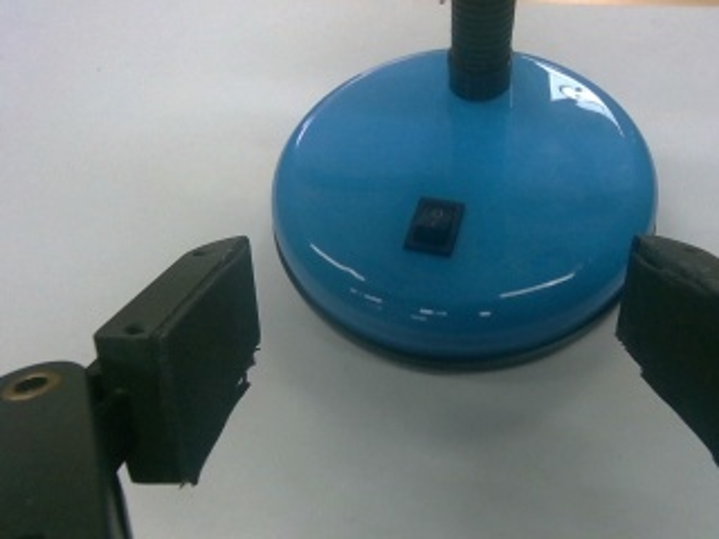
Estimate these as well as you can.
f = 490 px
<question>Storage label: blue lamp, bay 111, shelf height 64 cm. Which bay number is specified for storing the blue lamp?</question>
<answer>Bay 111.</answer>
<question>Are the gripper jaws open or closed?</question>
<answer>The gripper jaws are open.</answer>
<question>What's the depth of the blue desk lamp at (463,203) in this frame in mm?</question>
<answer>161</answer>
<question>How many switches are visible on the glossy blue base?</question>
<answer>There is one switch visible on the blue base.</answer>
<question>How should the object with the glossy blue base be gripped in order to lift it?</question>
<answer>It should be grasped gently by its dark upright stem, since the glossy rounded base may be slippery.</answer>
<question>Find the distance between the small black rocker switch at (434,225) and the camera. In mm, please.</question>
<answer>156</answer>
